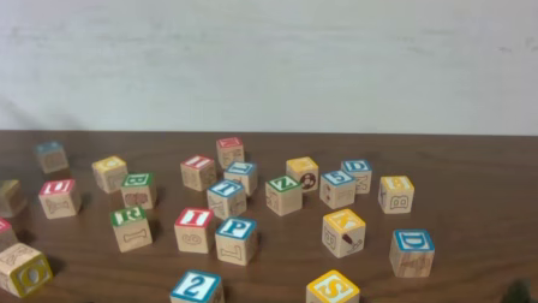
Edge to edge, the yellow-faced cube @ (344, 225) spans 3.9 centimetres.
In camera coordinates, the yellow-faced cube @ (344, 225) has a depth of 35.1 centimetres.
